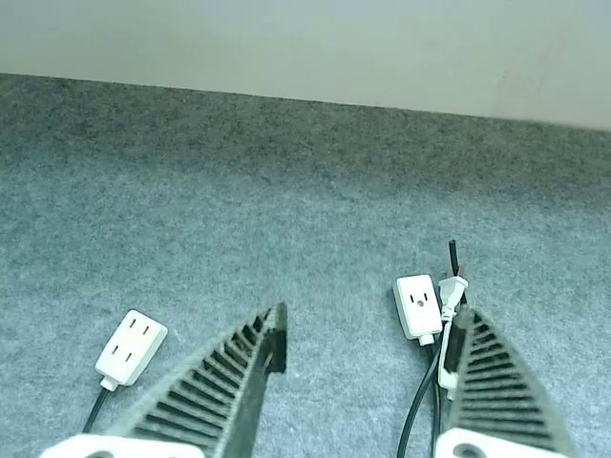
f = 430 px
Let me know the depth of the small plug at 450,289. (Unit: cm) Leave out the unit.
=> 36.1
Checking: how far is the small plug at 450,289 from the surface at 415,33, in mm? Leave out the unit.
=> 229
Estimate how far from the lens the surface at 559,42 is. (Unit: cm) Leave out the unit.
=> 38.8
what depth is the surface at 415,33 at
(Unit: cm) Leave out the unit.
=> 38.8
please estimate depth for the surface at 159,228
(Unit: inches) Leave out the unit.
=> 15.0
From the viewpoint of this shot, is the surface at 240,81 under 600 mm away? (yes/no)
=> yes
